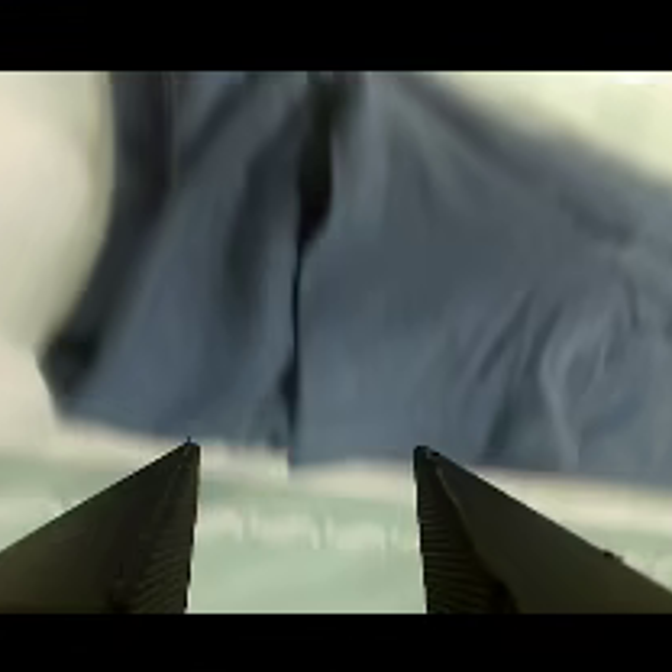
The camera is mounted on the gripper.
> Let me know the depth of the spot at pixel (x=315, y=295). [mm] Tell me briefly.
The camera is separated from the spot at pixel (x=315, y=295) by 316 mm.
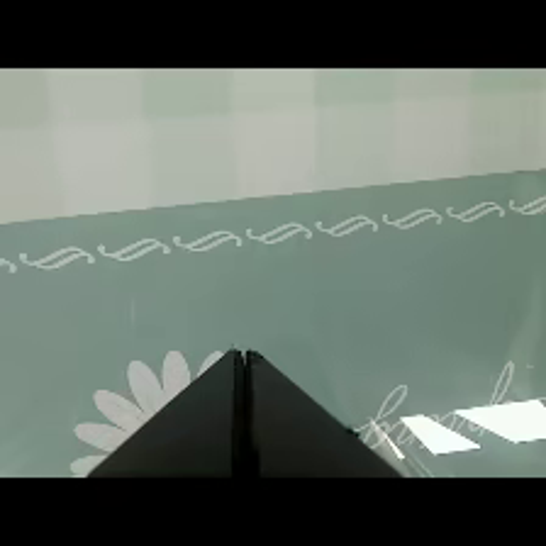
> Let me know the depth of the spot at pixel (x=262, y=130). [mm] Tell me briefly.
The camera is separated from the spot at pixel (x=262, y=130) by 273 mm.
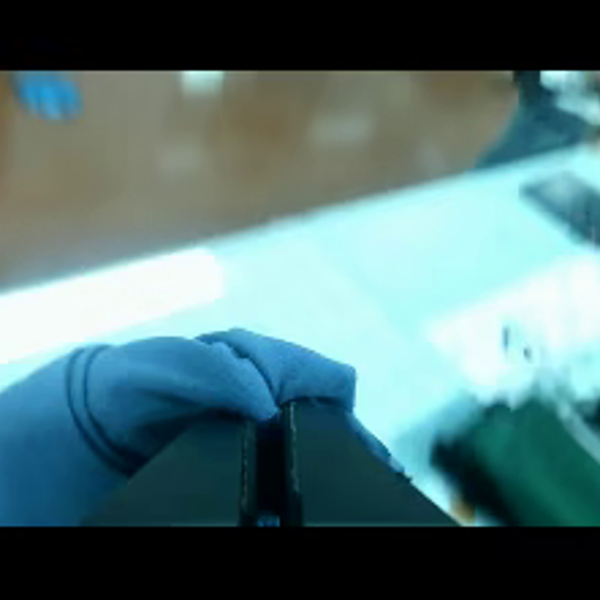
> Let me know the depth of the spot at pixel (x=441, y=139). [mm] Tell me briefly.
The camera is separated from the spot at pixel (x=441, y=139) by 1323 mm.
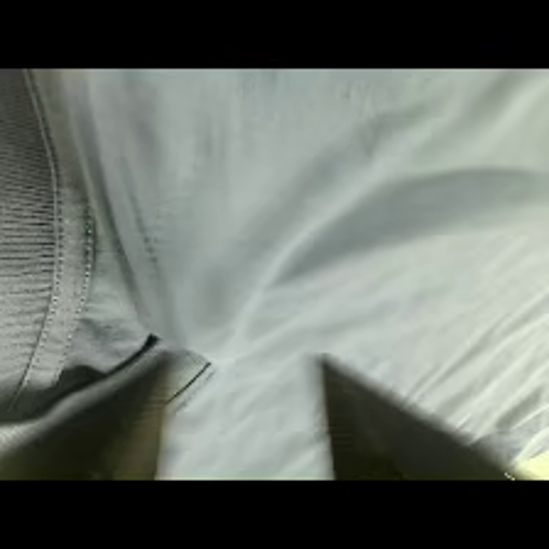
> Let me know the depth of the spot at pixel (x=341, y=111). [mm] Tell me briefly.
The camera is separated from the spot at pixel (x=341, y=111) by 204 mm.
